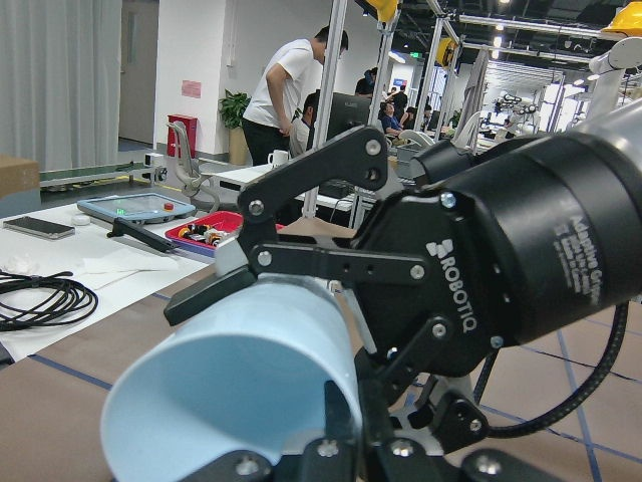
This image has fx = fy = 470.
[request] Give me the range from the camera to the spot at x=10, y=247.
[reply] 42.9 in.
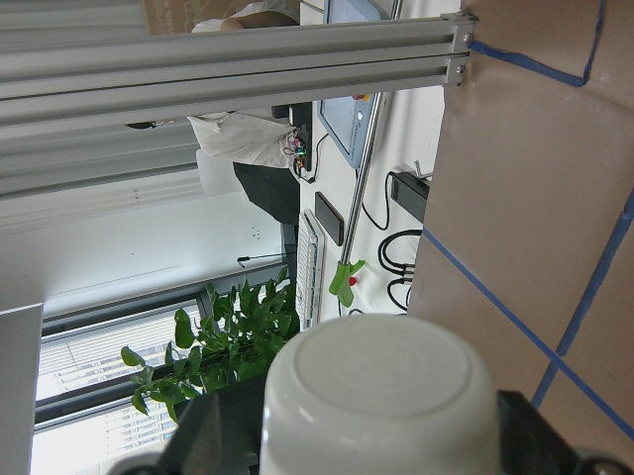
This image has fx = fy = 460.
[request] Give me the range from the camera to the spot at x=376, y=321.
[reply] 4.8 in.
